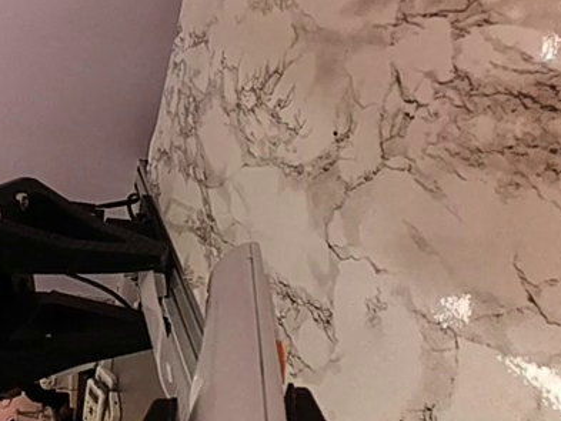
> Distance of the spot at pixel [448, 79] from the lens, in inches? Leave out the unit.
7.7
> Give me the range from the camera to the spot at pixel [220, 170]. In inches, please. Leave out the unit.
17.2
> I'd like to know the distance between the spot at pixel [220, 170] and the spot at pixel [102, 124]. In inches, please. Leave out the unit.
15.5
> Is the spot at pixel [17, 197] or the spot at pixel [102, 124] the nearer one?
spot at pixel [17, 197]
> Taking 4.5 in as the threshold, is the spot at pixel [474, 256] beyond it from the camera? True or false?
True
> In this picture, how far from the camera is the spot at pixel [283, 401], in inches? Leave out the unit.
3.5
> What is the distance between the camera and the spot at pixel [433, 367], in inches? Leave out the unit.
7.5
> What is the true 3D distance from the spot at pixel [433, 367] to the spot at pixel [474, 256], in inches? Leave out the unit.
1.9
